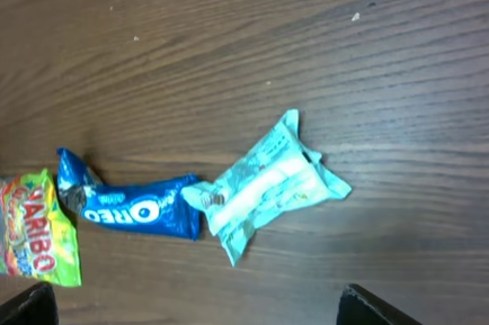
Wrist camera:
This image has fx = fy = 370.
### Before grasping the teal packet at pixel (277, 181), should you move the gripper right? Write 1 for yes and 0 for no.
1

### how far forward must the claw go to be level with the teal packet at pixel (277, 181)
I need it in cm. Number only.
17.8

